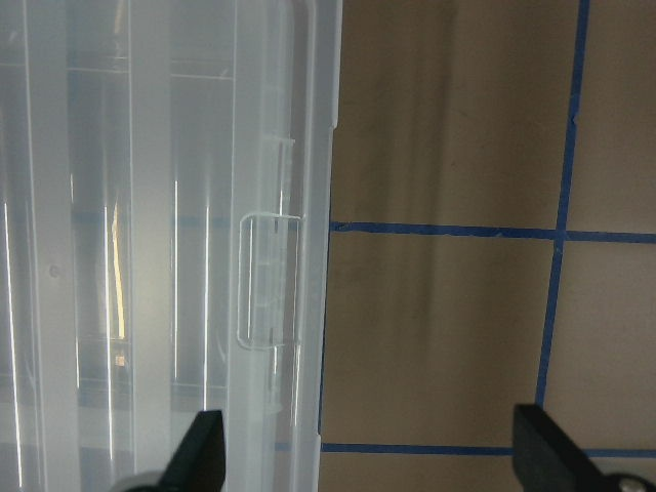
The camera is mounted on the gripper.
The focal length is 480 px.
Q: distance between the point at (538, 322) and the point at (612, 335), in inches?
3.1 in.
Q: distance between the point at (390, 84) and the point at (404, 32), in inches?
1.9 in.
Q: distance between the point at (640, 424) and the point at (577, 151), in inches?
11.9 in.
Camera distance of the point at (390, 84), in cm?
44.5 cm.
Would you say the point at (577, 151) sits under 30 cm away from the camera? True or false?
False.
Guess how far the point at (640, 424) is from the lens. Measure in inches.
19.9 in.
